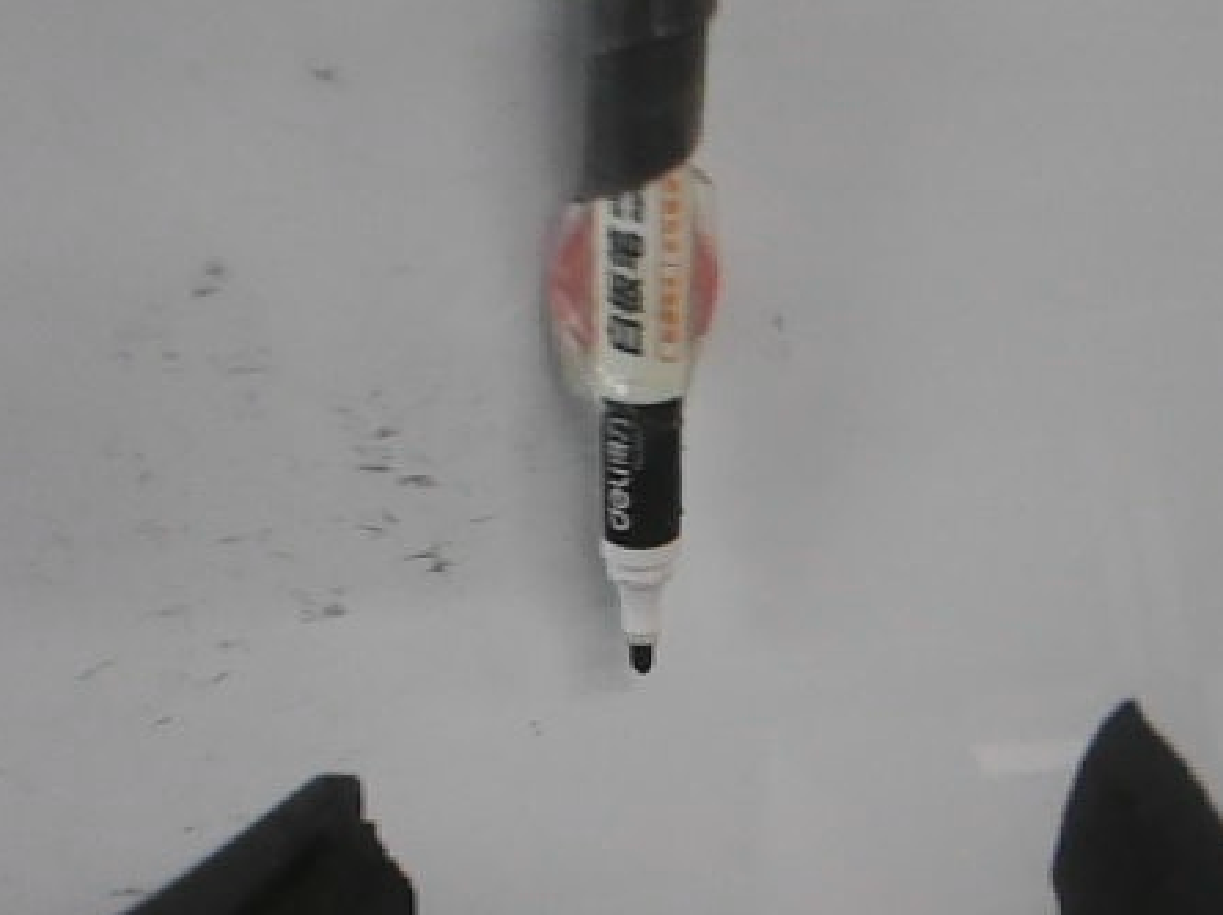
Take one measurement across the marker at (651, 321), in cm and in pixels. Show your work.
Real size: about 2.8 cm
Opposite edges: (553, 321), (707, 321)
Apparent size = 707 - 553 = 154 px
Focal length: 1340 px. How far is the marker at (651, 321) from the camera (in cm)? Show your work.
Depth = focal length * real size / apparent size = 1340 * 2.8 / 154 = 24.4 cm
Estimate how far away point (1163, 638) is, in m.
0.297
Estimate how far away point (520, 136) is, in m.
0.237
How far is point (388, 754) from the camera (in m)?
0.286
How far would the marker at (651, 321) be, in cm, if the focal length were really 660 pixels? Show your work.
Depth = focal length * real size / apparent size = 660 * 2.8 / 154 = 12.0 cm
